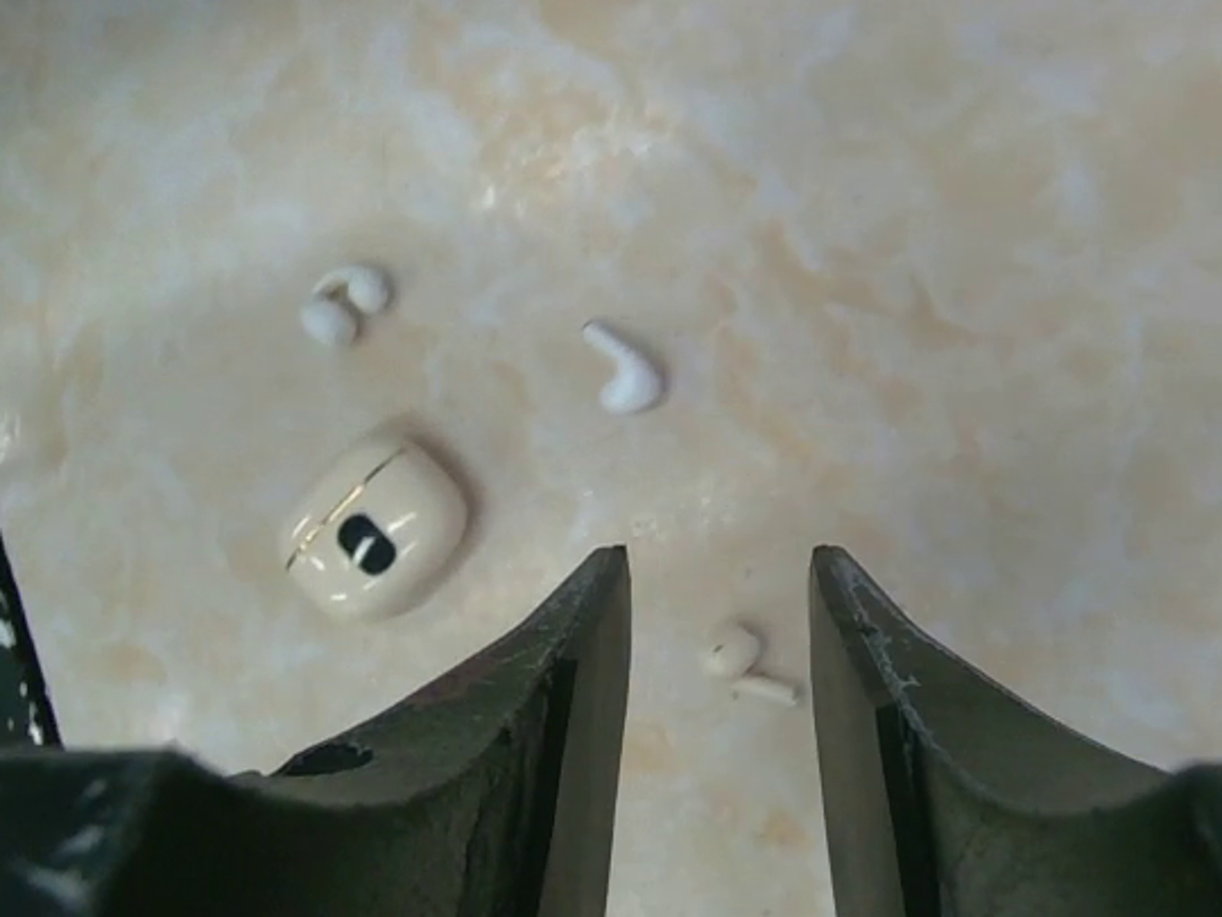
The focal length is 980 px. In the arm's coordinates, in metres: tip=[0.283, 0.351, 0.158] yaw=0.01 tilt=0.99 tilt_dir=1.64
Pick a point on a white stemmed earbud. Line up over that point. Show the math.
White stemmed earbud: at (630, 395)
Spot straight below the gripper: (771, 559)
Gap right in the image ≈ -0.043 m
Gap up in the image ≈ 0.048 m
Image right, in the arm's axes = (cos(yaw), sin(yaw)) = (cos(0.01), sin(0.01)) = (1.000, 0.010)
Image up, in the arm's axes = (-sin(yaw), cos(yaw)) = (-0.010, 1.000)
Move = gap right × image right + gap up × image up = -0.043 × (1.000, 0.010) + 0.048 × (-0.010, 1.000) = (-0.043, 0.048) m
New position = tip + move = (0.283, 0.351) + (-0.043, 0.048) = (0.240, 0.399) m
Length of the move = √((-0.043)² + 0.048²) = 0.064 m
Already lined up (within 0.02 m)? 0.064 ≥ 0.02, so no
